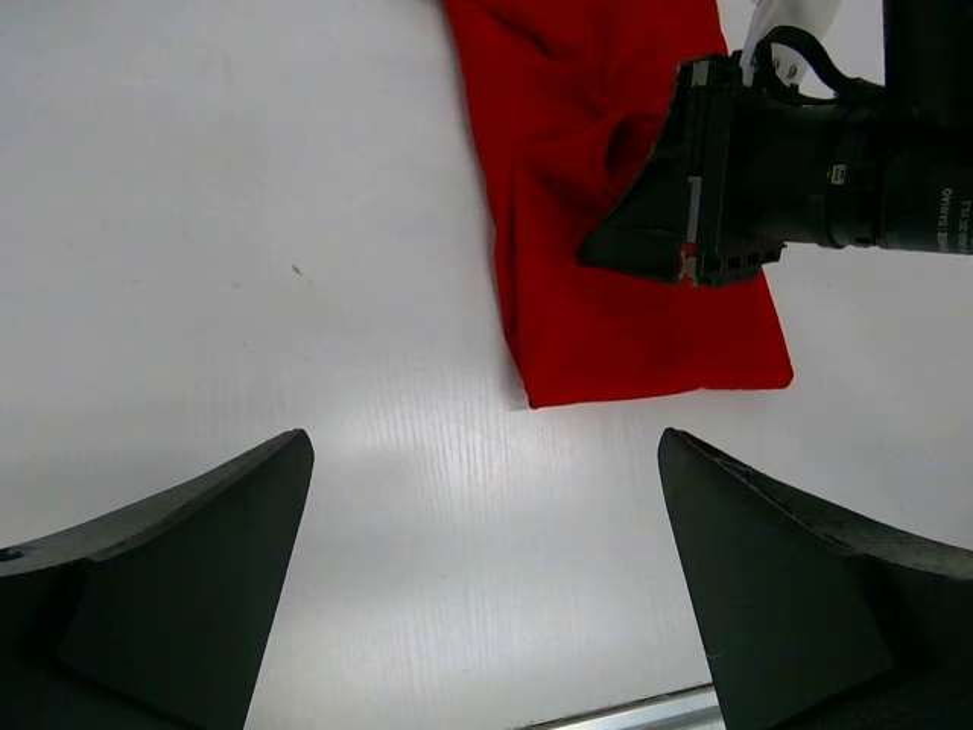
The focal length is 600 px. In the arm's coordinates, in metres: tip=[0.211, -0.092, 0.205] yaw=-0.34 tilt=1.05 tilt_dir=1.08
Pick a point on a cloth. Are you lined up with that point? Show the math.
Cloth: at (569, 76)
Going straight down, the gripper lands at: (399, 454)
Gap right in the image ≈ 0.104 m
Gap up in the image ≈ 0.244 m
Image right, in the arm's axes = (cos(yaw), sin(yaw)) = (cos(-0.34), sin(-0.34)) = (0.943, -0.333)
Image up, in the arm's axes = (-sin(yaw), cos(yaw)) = (0.333, 0.943)
Move = gap right × image right + gap up × image up = 0.104 × (0.943, -0.333) + 0.244 × (0.333, 0.943) = (0.179, 0.195) m
New position = tip + move = (0.211, -0.092) + (0.179, 0.195) = (0.390, 0.103) m
Length of the move = √(0.179² + 0.195²) = 0.265 m
Lined up (within 0.02 m)? 0.265 ≥ 0.02, so no
